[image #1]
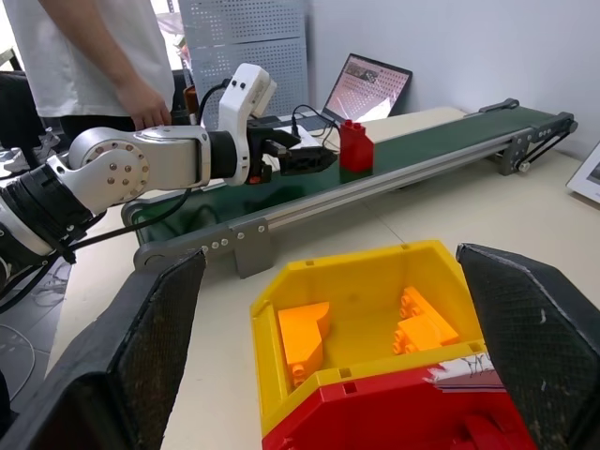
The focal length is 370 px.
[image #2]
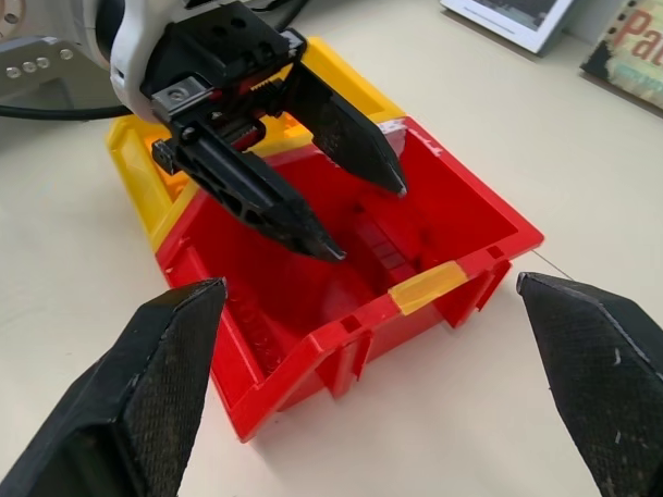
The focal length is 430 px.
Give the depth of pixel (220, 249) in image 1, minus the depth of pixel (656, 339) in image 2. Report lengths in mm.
295 millimetres.
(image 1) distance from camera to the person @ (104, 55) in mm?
~777 millimetres.
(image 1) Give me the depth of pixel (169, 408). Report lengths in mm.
~75 millimetres.
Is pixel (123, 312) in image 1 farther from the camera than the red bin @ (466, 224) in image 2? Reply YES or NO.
NO.
